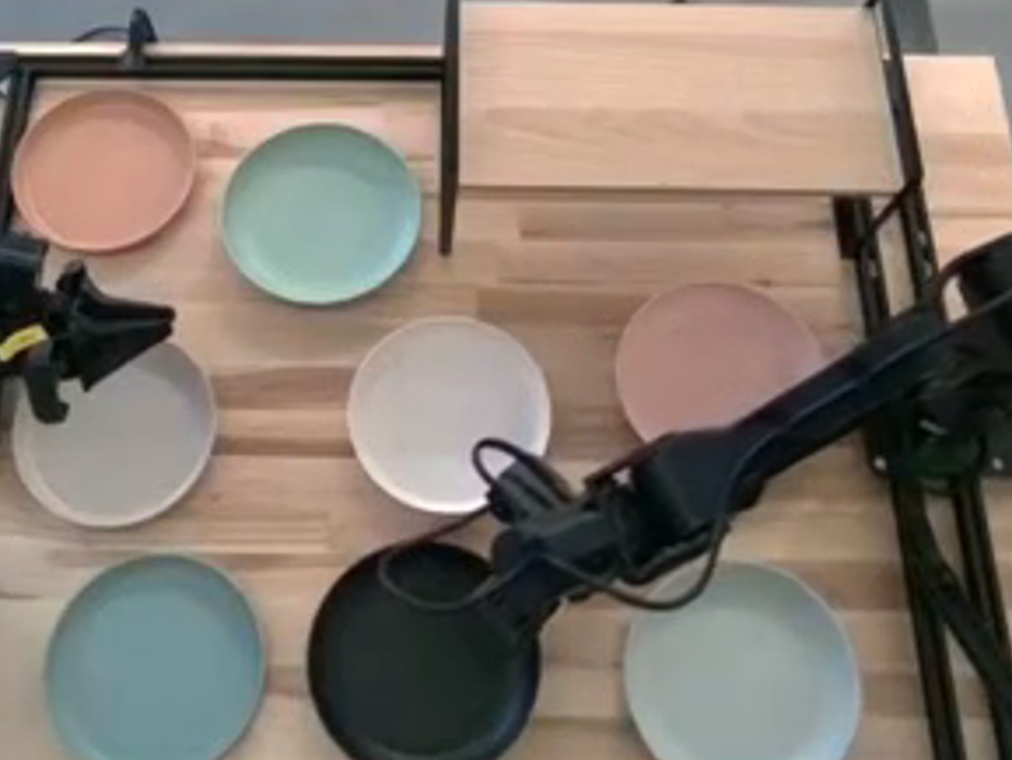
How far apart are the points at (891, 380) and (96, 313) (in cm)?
58.4
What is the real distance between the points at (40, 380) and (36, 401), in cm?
1.7
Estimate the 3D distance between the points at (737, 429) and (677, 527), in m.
0.08
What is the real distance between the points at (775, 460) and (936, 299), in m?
0.14
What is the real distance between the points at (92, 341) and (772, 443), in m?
0.50
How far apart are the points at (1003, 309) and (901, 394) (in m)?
0.09
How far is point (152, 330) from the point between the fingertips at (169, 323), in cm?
2.2
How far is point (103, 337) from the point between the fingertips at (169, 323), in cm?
5.6
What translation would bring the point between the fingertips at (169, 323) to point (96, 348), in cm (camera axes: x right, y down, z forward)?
-5.1, 1.7, -2.6
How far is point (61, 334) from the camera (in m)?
0.84
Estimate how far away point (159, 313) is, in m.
0.89
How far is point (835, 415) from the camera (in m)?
0.69
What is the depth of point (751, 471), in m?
0.72
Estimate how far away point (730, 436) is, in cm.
73.3
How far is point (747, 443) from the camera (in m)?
0.72
